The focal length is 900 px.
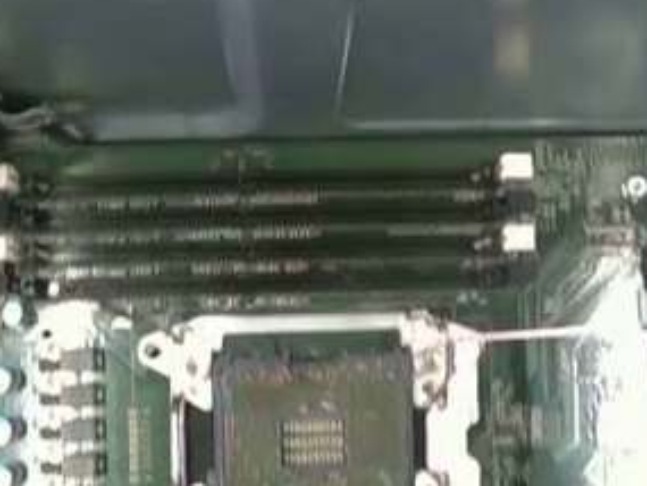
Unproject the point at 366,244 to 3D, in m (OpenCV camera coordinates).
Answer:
(0.013, 0.001, 0.272)

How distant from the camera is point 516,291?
0.273 metres

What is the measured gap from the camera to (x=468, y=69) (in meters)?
0.230

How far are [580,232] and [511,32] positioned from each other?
0.293 ft

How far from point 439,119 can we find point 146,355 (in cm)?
11.1

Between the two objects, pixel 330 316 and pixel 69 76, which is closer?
pixel 69 76

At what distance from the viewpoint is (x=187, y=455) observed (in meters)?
0.261

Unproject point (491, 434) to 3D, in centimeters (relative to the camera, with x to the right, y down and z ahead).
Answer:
(5.1, 5.8, 26.6)

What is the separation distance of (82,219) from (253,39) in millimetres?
93

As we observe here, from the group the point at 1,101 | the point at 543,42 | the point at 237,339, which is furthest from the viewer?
the point at 237,339

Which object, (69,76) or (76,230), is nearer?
(69,76)

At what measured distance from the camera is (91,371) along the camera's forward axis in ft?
0.861

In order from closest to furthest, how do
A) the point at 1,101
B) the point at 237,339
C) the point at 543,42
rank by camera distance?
the point at 543,42 → the point at 1,101 → the point at 237,339

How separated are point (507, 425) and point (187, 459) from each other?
0.317 feet

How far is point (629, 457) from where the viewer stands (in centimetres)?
26.5

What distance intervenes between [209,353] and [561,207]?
11.5cm

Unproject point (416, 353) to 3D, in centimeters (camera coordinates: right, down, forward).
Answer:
(2.8, 3.3, 26.5)

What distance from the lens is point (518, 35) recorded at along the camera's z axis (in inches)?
8.23

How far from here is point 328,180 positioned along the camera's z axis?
275mm

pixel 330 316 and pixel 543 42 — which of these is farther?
pixel 330 316

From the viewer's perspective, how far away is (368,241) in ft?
0.893

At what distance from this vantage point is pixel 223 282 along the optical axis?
27.0cm

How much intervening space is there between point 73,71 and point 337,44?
67 millimetres
